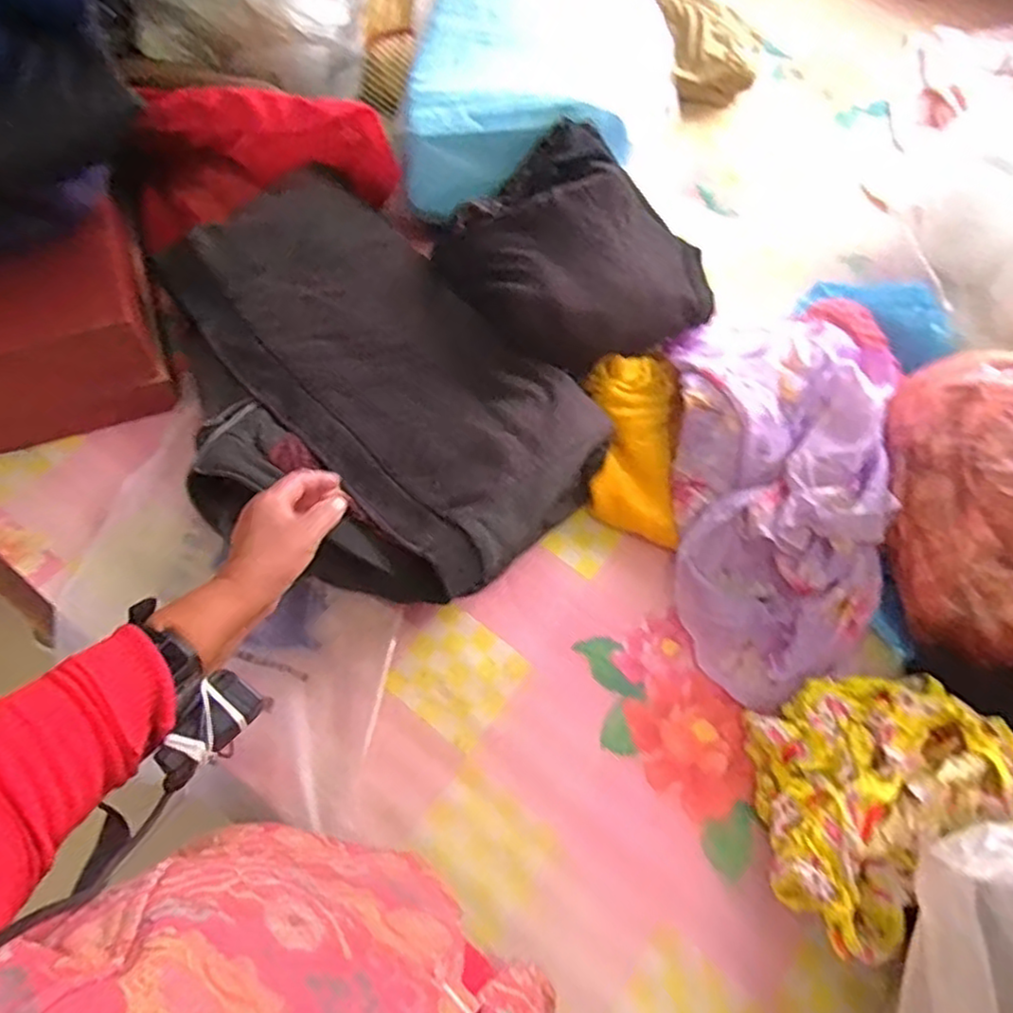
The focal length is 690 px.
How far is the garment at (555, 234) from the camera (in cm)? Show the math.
Edges: (537, 143), (698, 327)
Real size ≈ 26.7 cm
Size in pixels = √((698 − 537)² + (327 − 143)²) = 244 px
Distance = focal length × real size ÷ size in pixels = 690 × 26.7 ÷ 244 = 75.5 cm
